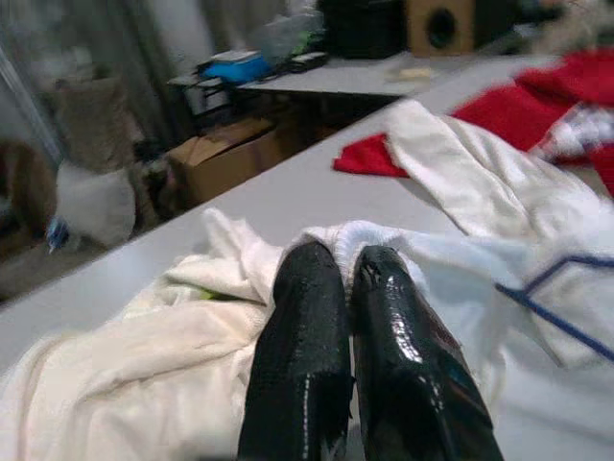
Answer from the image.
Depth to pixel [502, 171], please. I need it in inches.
Approximately 19.1 inches

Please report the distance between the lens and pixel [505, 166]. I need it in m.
Approximately 0.484 metres

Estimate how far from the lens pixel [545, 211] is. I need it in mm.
Approximately 384 millimetres

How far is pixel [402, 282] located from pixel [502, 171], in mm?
Approximately 474 millimetres

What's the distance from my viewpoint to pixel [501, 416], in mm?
Approximately 282 millimetres

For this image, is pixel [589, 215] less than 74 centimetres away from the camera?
Yes

